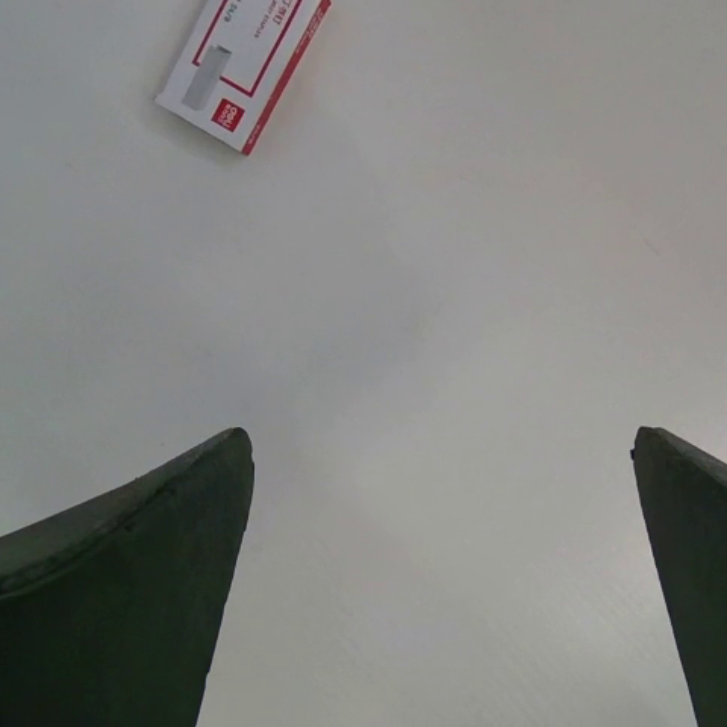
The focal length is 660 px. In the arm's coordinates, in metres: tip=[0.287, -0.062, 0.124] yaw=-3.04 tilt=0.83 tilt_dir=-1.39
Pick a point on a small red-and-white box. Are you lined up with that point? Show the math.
Small red-and-white box: at (252, 34)
Where the gripper would land if it went straight down: (471, 396)
Gap right in the image ≈ -0.083 m
Gap up in the image ≈ 0.141 m
Image right, in the arm's axes = (cos(yaw), sin(yaw)) = (cos(-3.04), sin(-3.04)) = (-0.995, -0.101)
Image up, in the arm's axes = (-sin(yaw), cos(yaw)) = (0.101, -0.995)
Move = gap right × image right + gap up × image up = -0.083 × (-0.995, -0.101) + 0.141 × (0.101, -0.995) = (0.097, -0.132) m
Goal = tip + move = (0.287, -0.062) + (0.097, -0.132) = (0.384, -0.194) m
Distance to move = √(0.097² + (-0.132)²) = 0.164 m
Lined up (within 0.02 m)? 0.164 ≥ 0.02, so no
